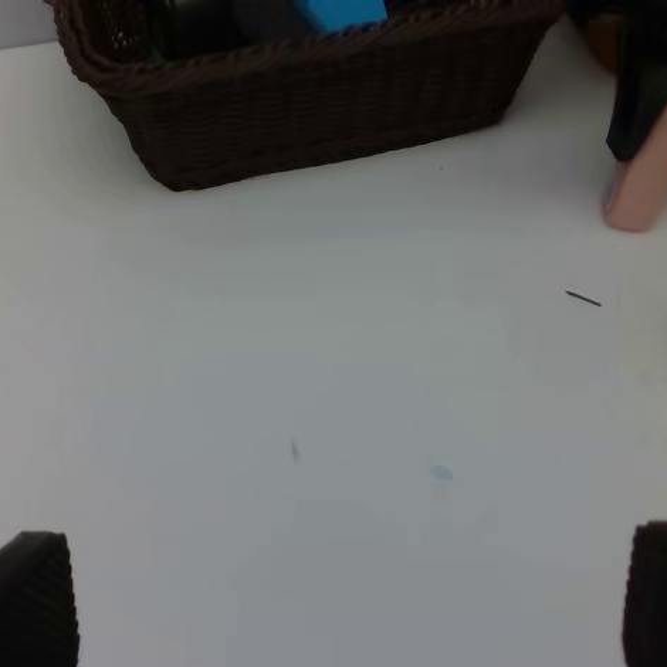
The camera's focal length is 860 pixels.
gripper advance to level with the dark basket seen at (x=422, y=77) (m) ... 0.424
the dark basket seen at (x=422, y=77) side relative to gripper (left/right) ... right
